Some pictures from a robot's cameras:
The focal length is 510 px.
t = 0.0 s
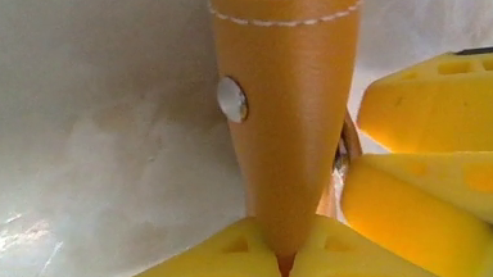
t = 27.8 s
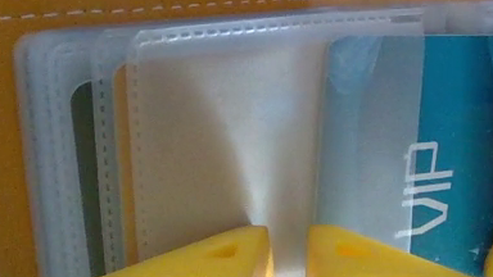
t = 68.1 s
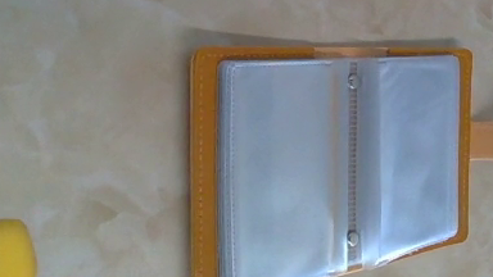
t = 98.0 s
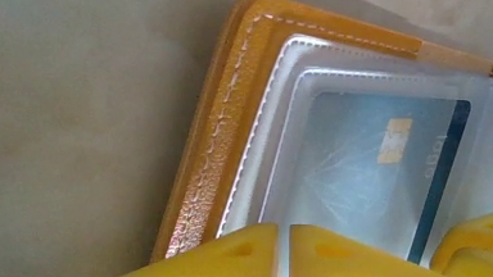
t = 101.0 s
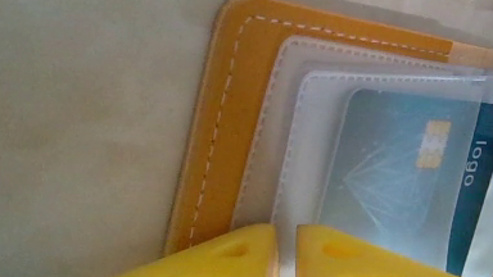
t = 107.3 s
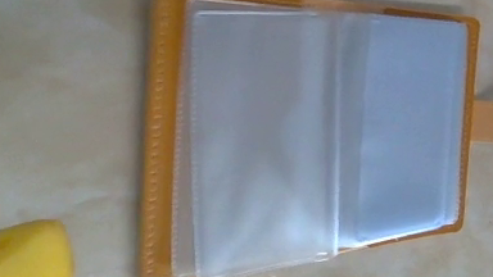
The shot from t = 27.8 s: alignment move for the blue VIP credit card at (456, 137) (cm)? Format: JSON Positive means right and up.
{"right_cm": 3, "up_cm": 1}

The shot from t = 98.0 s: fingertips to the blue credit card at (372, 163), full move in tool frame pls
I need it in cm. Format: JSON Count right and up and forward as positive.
{"right_cm": 2, "up_cm": 0, "forward_cm": 2}

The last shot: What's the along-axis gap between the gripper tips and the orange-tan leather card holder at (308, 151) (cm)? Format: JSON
{"estimate_cm": 9}

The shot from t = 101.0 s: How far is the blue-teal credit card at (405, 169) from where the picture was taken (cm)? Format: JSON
{"estimate_cm": 11}

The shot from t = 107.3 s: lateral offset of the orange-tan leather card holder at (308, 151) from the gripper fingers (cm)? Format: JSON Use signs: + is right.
{"right_cm": 1}

